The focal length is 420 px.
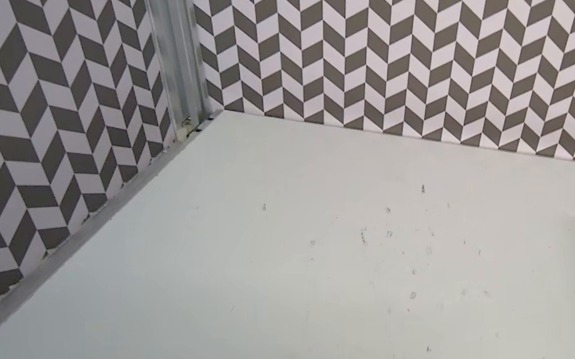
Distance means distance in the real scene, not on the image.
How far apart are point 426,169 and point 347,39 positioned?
177 mm

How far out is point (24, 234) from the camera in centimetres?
41.1

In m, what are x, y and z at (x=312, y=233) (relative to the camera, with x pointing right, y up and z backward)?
(0.024, -0.044, -0.360)

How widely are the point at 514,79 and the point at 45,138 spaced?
1.516ft

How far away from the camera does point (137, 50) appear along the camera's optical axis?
51.3cm

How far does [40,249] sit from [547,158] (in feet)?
1.66

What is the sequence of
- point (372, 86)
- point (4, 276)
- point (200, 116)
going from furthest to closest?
1. point (200, 116)
2. point (372, 86)
3. point (4, 276)

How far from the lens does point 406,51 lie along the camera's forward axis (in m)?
0.48

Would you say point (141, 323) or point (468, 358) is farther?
point (141, 323)

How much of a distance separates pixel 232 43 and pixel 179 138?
0.425ft

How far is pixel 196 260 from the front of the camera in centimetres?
34.8

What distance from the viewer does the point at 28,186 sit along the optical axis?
40.8cm

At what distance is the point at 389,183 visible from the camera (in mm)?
416

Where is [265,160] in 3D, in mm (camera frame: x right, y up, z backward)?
(-16, 17, -462)

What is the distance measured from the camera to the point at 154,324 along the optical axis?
0.30 m

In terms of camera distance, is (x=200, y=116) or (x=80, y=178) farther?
(x=200, y=116)

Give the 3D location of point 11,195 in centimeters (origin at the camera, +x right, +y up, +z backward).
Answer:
(-19.5, -1.2, -39.5)

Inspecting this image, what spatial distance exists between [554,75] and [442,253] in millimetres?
276

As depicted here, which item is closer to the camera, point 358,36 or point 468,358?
point 468,358

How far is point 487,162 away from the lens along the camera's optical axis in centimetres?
43.7

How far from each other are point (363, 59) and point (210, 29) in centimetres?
18.3

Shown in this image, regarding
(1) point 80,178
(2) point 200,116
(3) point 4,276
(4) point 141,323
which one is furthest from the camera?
(2) point 200,116

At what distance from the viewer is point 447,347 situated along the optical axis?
0.26 meters
